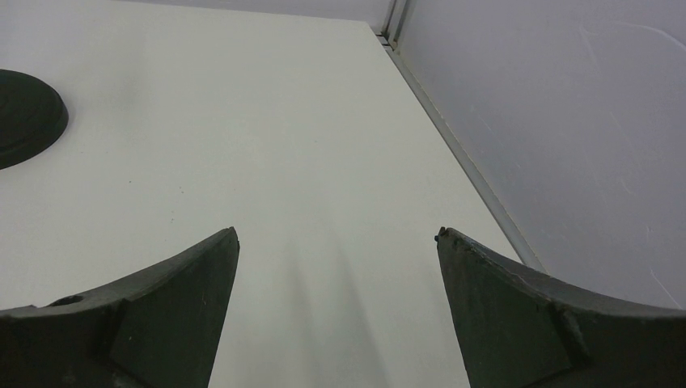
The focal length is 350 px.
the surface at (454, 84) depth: 459 mm.
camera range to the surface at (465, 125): 445 mm.
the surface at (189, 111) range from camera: 336 mm.
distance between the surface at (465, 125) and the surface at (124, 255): 393 mm.
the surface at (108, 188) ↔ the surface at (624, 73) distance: 408 mm.
